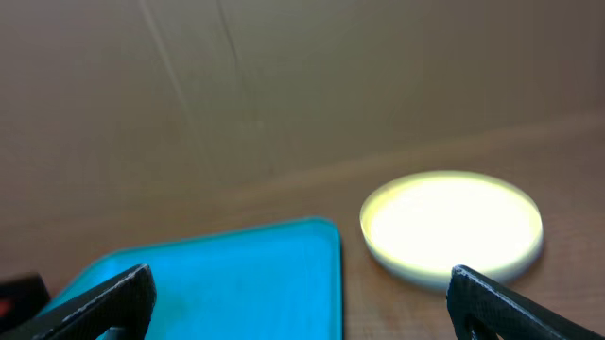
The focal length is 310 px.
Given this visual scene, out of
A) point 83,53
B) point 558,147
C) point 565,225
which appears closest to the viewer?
point 565,225

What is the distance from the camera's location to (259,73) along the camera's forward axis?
583 mm

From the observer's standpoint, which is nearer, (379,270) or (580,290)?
(580,290)

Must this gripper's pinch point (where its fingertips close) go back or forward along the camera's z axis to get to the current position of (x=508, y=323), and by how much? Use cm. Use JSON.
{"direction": "back", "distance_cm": 2.6}

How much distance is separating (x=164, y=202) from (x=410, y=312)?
1.952 ft

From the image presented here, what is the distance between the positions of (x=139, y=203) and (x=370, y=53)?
2.033ft

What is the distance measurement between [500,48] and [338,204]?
39.0 centimetres

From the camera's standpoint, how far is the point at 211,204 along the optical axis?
0.622 metres

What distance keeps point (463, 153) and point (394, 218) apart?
0.219 meters

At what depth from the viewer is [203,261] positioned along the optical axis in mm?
446

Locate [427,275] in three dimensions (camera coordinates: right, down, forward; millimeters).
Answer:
(122, 102, 291)

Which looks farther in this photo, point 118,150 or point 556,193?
point 118,150

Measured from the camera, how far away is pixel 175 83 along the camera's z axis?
607 mm

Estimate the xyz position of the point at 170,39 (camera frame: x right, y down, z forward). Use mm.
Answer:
(-243, -244, 573)

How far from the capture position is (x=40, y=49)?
60.7 cm

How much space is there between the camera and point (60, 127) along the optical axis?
67.4 cm

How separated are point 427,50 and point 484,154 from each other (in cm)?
20.4

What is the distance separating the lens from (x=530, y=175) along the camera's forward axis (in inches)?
16.42

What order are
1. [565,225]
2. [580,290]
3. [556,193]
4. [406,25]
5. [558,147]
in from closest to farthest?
[580,290], [565,225], [556,193], [558,147], [406,25]

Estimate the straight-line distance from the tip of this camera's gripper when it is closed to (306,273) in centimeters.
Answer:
28.6

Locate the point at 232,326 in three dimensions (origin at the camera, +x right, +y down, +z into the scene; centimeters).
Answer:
(-7.2, 16.9, 32.6)

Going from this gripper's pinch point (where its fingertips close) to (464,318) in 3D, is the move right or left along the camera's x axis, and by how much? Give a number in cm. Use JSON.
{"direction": "right", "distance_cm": 4.7}

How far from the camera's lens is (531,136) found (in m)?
0.505

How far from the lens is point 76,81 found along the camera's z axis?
24.67 inches

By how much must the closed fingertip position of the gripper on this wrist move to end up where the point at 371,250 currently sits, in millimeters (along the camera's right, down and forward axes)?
(81, 57, 247)

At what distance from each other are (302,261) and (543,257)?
10.00 inches
